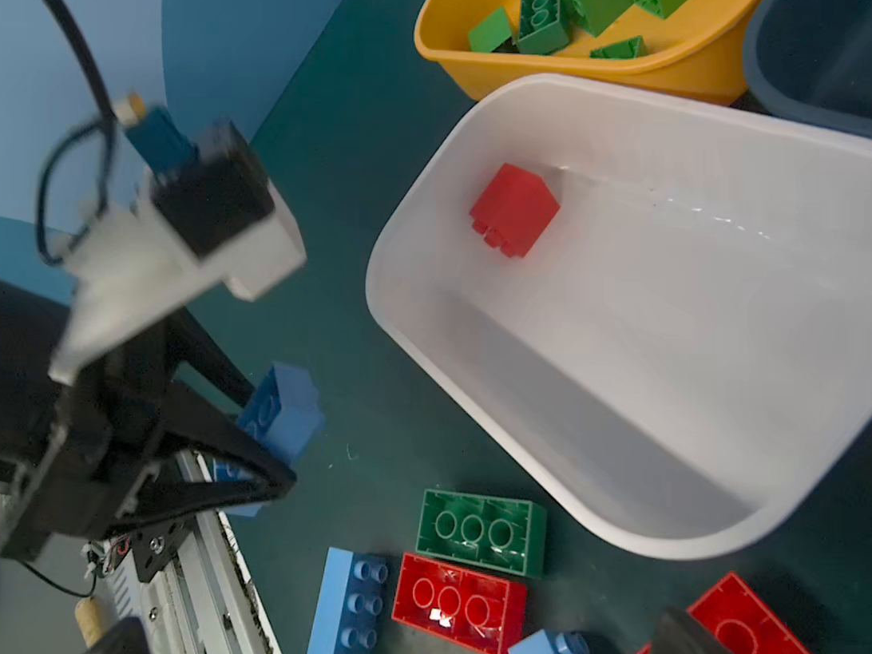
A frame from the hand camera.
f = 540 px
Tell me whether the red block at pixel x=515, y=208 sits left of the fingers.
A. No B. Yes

A

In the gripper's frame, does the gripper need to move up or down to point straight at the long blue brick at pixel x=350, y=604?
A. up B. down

B

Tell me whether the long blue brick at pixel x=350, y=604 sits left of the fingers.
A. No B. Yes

B

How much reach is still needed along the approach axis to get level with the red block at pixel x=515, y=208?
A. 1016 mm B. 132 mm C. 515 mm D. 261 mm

D

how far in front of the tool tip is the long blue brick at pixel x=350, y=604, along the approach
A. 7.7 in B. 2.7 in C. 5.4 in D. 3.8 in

C

